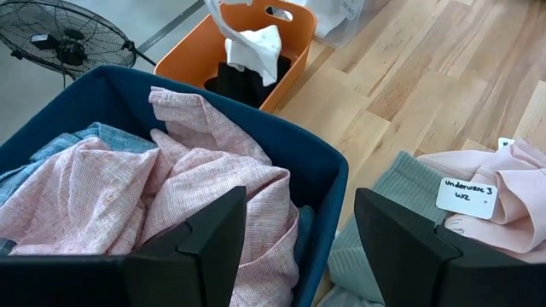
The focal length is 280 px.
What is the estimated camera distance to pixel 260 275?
17.4 cm

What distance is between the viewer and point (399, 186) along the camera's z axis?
322mm

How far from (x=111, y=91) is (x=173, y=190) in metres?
0.165

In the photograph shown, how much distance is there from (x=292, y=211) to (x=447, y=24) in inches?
17.60

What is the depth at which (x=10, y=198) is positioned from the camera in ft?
0.638

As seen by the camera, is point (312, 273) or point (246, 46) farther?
point (246, 46)

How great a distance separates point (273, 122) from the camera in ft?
0.771

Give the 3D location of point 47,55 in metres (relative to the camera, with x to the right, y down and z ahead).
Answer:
(-1.076, -0.476, 1.290)

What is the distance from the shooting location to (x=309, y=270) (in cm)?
18.1

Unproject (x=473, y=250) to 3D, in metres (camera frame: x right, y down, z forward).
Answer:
(0.044, 0.021, 0.061)

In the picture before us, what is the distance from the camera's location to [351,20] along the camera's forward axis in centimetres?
45.6

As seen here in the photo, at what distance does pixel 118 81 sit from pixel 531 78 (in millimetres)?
535

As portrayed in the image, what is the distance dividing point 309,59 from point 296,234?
0.322m

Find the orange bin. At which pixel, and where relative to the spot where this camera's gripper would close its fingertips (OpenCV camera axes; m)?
(196, 59), offset (-0.121, -0.156, 0.281)

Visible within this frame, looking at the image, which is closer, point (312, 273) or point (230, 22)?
point (312, 273)

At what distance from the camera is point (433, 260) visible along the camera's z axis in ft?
0.197

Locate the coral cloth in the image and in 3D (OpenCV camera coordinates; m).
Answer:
(504,200), at (0.226, 0.045, 0.269)

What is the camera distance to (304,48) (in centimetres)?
41.0

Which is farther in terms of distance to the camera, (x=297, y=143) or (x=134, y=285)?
(x=297, y=143)
